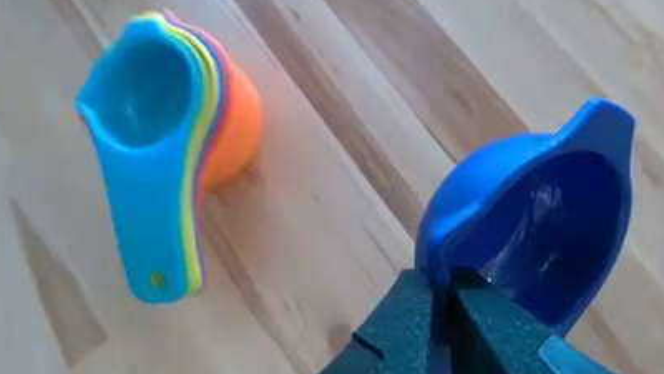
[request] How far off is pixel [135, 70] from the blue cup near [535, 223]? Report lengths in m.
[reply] 0.231 metres
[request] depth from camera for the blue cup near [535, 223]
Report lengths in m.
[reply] 0.130 metres
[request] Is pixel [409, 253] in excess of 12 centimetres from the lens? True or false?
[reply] True
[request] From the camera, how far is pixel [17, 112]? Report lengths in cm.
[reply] 38.2 centimetres
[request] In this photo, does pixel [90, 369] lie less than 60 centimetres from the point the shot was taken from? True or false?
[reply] True
